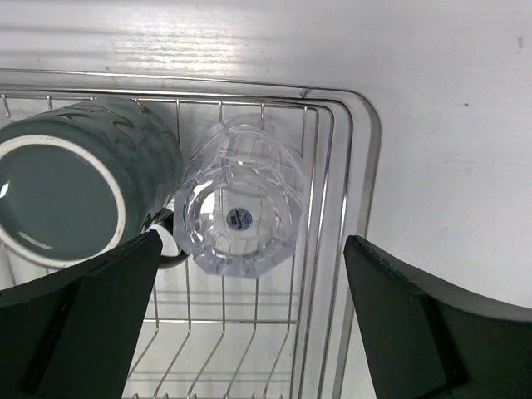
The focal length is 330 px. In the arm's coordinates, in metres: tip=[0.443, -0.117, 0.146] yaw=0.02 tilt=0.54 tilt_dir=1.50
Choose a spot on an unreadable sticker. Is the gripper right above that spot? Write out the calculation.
Unreadable sticker: pixel (239, 219)
Going straight down, the gripper lands at: (251, 225)
Gap right in the image ≈ -0.006 m
Gap up in the image ≈ 0.003 m
Image right, in the arm's axes = (cos(yaw), sin(yaw)) = (cos(0.02), sin(0.02)) = (1.000, 0.020)
Image up, in the arm's axes = (-sin(yaw), cos(yaw)) = (-0.020, 1.000)
Move = gap right × image right + gap up × image up = -0.006 × (1.000, 0.020) + 0.003 × (-0.020, 1.000) = (-0.006, 0.003) m
Target = tip + move = (0.443, -0.117) + (-0.006, 0.003) = (0.437, -0.114) m
Length of the move = √((-0.006)² + 0.003²) = 0.007 m
Lined up (within 0.02 m)? 0.007 < 0.02, so yes
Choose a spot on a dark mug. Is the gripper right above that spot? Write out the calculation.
Dark mug: pixel (79, 187)
Going straight down, the gripper lands at: (251, 225)
Gap right in the image ≈ -0.083 m
Gap up in the image ≈ 0.020 m
Image right, in the arm's axes = (cos(yaw), sin(yaw)) = (cos(0.02), sin(0.02)) = (1.000, 0.020)
Image up, in the arm's axes = (-sin(yaw), cos(yaw)) = (-0.020, 1.000)
Move = gap right × image right + gap up × image up = -0.083 × (1.000, 0.020) + 0.020 × (-0.020, 1.000) = (-0.083, 0.018) m
Target = tip + move = (0.443, -0.117) + (-0.083, 0.018) = (0.360, -0.099) m
Length of the move = √((-0.083)² + 0.018²) = 0.085 m
Lined up (within 0.02 m)? 0.085 ≥ 0.02, so no
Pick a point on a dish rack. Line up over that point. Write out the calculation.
Dish rack: pixel (345, 191)
Going straight down, the gripper lands at: (251, 225)
Gap right in the image ≈ 0.083 m
Gap up in the image ≈ -0.019 m (measured in the arm's xy plane; from this camera angle, the point appears above the landing spot)
Image right, in the arm's axes = (cos(yaw), sin(yaw)) = (cos(0.02), sin(0.02)) = (1.000, 0.020)
Image up, in the arm's axes = (-sin(yaw), cos(yaw)) = (-0.020, 1.000)
Move = gap right × image right + gap up × image up = 0.083 × (1.000, 0.020) + (-0.019) × (-0.020, 1.000) = (0.083, -0.017) m
Target = tip + move = (0.443, -0.117) + (0.083, -0.017) = (0.526, -0.134) m
Length of the move = √(0.083² + (-0.017)²) = 0.085 m
Already lined up (within 0.02 m)? 0.085 ≥ 0.02, so no
